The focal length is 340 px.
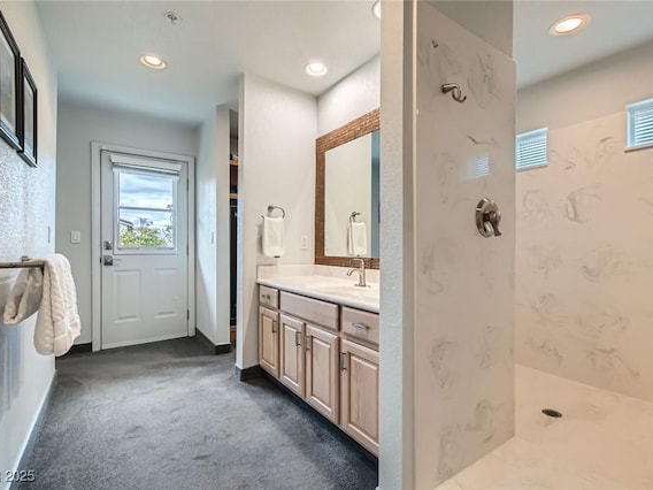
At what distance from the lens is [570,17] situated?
184cm

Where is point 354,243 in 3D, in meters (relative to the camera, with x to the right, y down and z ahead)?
(0.22, -0.01, 2.63)

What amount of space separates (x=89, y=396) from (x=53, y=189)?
1523 millimetres

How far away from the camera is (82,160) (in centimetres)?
349

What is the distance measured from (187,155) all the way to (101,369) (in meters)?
2.38

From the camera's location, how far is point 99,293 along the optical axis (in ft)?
11.6

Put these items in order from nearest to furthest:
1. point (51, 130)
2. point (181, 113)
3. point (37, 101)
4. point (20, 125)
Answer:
point (20, 125)
point (37, 101)
point (51, 130)
point (181, 113)

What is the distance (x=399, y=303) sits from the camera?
1.27 meters

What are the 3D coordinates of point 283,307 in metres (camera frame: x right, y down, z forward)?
(-0.30, 0.44, 2.40)

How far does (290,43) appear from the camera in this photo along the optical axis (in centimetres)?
228

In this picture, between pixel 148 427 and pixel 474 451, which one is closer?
pixel 474 451

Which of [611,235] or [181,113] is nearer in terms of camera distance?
[611,235]

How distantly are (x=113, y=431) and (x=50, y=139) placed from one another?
6.56ft

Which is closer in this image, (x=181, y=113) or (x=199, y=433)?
(x=199, y=433)

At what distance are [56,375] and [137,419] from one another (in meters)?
1.20

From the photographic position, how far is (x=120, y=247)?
3642 millimetres

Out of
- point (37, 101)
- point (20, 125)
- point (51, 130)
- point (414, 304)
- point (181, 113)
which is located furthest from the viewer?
point (181, 113)

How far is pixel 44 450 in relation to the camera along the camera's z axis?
5.97 feet

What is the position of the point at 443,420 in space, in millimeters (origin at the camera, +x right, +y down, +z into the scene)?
(479, 717, 1366)

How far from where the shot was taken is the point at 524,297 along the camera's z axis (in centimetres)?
276

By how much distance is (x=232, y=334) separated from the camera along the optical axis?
375cm

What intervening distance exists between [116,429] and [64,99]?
9.98 feet

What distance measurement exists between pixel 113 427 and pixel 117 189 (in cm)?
248
